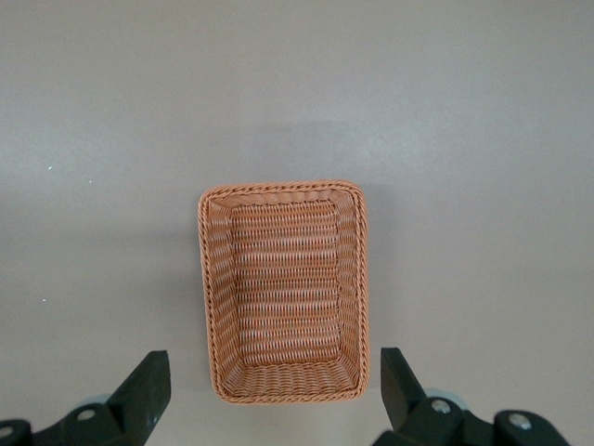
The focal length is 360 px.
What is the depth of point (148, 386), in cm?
12.7
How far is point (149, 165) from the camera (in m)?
0.577
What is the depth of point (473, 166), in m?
0.560
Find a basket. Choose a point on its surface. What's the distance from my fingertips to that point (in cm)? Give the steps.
Where the fingertips would meet: pixel (275, 355), depth: about 16.4 cm
Basket: pixel (283, 245), depth: about 58.1 cm
Forward = object depth - fingertip depth = 58.1 - 16.4 = 41.7 cm
Right of the fingertips: about -1.5 cm
Down from the fingertips: about -2.5 cm
Distance = sqrt(forward^2 + right^2 + down^2) = sqrt(41.7^2 + (-1.5)^2 + (-2.5)^2) = 41.8 cm
